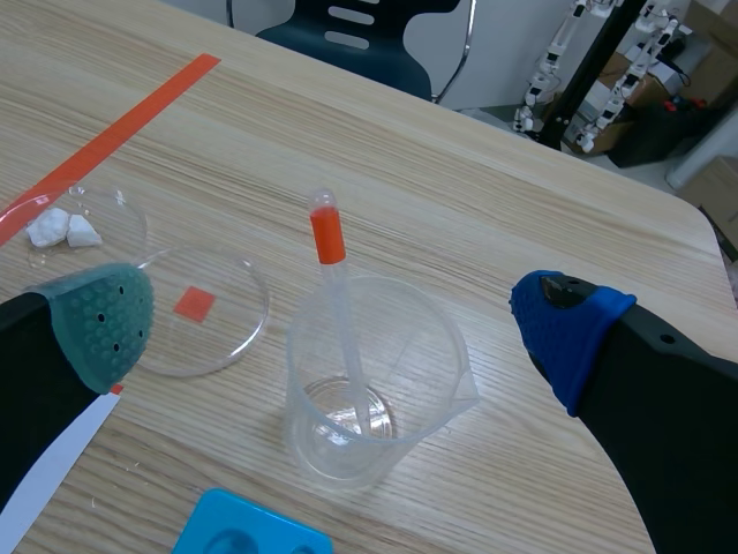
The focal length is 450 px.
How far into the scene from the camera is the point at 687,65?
1811mm

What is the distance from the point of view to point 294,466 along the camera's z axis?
0.785 feet

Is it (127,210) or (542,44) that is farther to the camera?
(542,44)

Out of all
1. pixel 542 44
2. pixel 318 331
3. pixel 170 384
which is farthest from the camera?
pixel 542 44

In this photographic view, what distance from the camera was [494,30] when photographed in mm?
1482

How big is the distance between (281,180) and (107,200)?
4.95 inches

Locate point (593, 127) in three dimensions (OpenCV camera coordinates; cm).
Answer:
(81.9, -55.6, 169.0)

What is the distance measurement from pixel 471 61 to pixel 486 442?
156.0 cm

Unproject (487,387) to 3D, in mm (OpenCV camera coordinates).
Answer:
(73, 74, 296)

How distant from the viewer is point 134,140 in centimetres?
35.3

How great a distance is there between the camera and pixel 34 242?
271 millimetres

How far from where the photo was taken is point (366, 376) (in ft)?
0.889

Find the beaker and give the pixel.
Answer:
(444, 345)

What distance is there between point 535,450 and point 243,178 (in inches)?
11.27

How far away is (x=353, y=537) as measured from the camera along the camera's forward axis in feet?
0.741

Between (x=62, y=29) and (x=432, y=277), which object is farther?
(x=62, y=29)

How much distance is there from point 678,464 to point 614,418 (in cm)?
1.4

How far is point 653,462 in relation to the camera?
0.074 meters
